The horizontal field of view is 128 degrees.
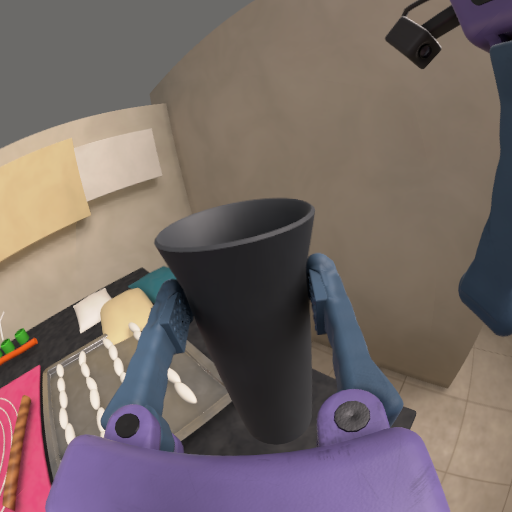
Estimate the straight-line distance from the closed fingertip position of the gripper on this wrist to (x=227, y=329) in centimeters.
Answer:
3.0

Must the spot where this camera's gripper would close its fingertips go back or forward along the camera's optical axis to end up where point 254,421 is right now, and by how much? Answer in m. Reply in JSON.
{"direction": "forward", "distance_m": 0.025}

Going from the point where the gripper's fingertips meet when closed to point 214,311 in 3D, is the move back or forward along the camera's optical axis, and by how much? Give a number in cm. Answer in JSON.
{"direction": "back", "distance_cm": 2.6}

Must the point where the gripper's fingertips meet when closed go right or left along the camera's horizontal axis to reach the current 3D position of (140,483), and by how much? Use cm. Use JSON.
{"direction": "left", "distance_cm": 1.7}

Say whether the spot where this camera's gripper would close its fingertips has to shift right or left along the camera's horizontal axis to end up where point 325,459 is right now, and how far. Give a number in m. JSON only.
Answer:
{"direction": "right", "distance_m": 0.019}

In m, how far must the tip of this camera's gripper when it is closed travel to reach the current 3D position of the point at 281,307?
0.031

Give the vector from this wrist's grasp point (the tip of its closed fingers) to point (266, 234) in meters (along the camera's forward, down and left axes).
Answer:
(-0.046, -0.028, -0.010)

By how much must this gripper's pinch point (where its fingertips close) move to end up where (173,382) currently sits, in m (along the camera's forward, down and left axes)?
(0.367, 0.304, 0.205)

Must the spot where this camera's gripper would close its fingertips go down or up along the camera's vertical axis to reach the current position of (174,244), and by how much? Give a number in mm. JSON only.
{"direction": "up", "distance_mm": 27}

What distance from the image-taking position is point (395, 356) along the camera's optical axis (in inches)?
42.25

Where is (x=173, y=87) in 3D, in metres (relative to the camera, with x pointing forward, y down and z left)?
(1.425, -1.362, 0.667)

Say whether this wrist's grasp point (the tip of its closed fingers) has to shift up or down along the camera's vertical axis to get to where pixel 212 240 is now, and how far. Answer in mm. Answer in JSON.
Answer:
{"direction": "up", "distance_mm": 31}

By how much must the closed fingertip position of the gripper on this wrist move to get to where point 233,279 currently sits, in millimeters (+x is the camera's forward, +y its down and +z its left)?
(-40, -10, 3)

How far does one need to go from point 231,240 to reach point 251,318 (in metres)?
0.075

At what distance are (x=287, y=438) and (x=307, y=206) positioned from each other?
0.212 m

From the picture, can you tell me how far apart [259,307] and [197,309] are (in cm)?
3.4

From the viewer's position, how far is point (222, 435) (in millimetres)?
401

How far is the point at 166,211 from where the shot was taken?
182.1cm

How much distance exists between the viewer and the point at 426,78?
1.559ft

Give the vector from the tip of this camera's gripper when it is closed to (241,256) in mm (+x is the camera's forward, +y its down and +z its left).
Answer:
(-46, -20, -1)
